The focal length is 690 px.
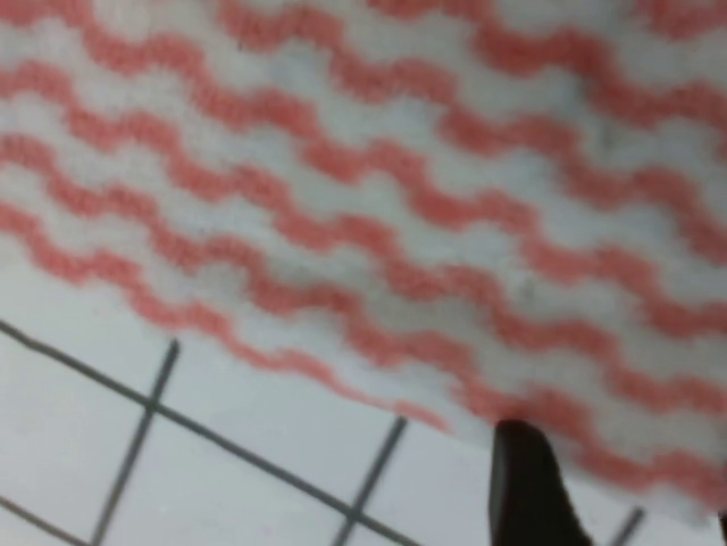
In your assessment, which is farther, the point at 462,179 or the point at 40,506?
the point at 40,506

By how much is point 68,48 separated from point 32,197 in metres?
0.029

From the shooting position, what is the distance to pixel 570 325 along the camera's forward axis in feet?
0.405

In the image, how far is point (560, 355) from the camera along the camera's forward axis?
0.408ft

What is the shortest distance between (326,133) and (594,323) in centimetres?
5.8

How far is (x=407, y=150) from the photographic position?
4.71 inches

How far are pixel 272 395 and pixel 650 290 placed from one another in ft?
0.247

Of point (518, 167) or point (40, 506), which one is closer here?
point (518, 167)

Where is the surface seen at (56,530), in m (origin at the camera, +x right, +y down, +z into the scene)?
(-0.075, 0.059, 0.170)

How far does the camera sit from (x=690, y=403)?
0.123 meters

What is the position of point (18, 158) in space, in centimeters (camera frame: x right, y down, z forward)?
(-6.4, -2.4, 13.0)

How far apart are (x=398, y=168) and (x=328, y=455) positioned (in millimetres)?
66

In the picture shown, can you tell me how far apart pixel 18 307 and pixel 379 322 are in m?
0.076

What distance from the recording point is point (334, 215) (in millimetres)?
126

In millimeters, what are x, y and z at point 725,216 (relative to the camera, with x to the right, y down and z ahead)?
(60, -12, 115)

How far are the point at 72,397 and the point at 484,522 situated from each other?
0.310 feet

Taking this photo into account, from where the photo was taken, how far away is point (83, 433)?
15.4 centimetres

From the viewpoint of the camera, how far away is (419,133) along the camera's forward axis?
0.119m

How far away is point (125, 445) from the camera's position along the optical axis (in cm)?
15.5

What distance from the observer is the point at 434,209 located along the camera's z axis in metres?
0.122
